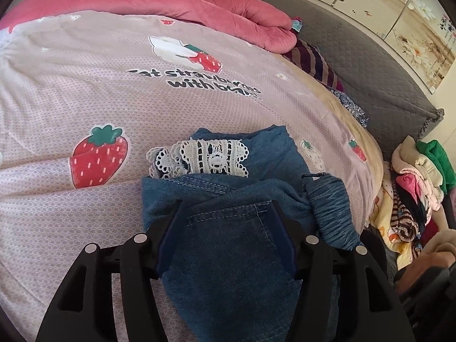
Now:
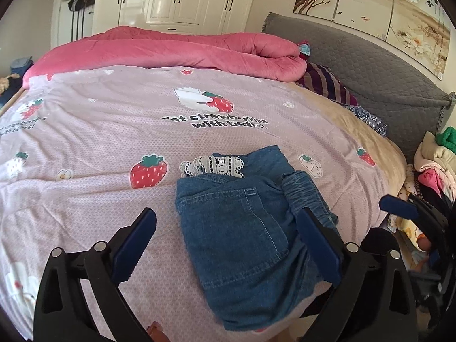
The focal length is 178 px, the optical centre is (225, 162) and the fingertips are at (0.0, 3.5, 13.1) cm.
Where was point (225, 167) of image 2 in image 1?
[222, 159]
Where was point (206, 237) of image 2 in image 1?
[204, 287]
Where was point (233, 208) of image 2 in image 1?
[241, 234]
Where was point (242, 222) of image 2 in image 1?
[259, 260]
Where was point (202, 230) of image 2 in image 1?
[197, 276]
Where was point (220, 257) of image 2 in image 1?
[230, 315]
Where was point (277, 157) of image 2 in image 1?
[288, 144]
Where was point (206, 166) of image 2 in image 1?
[193, 159]
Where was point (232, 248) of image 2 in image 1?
[248, 301]
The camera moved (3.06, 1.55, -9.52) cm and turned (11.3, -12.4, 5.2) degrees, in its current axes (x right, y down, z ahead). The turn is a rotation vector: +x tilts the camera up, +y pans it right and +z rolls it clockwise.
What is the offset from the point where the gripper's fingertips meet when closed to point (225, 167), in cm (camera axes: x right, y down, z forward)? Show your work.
In image 1: (222, 159)
Lens distortion: small
Without the rotation = (222, 159) rotated by (-11.3, 12.4, -5.2) degrees = (263, 193)
Disparity in x = 263 - 225 = 38 px
Pixels from centre = 263 - 225 = 38 px
Depth = (focal length * move right - pixels from centre * move ahead) / disparity = (178 * 3.06 - 38 * (-9.52)) / 38 = (544.68 - (-361.76)) / 38 = 906.44 / 38 = 23.9 cm
Right of the camera = (x - centre x) * depth / focal length = (225 - 225) * 23.9 / 178 = 0.0 cm
Down from the camera = (y - centre y) * depth / focal length = (167 - 162) * 23.9 / 178 = 0.7 cm
Offset = (right, down, depth) - fingertips = (0.0, 0.7, 23.9) - (0.0, 3.5, 13.1) = (0.0, -2.8, 10.8) cm
Between the fingers? no
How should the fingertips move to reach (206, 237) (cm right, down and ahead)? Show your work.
In image 1: (204, 287)
Lens distortion: too large to triangulate
Depth: about 16.1 cm
Right of the camera: about -1.8 cm
Down from the camera: about 7.3 cm
Offset = (right, down, depth) - fingertips = (-1.8, 7.3, 16.1) - (0.0, 3.5, 13.1) = (-1.8, 3.8, 3.0) cm
Between the fingers? no
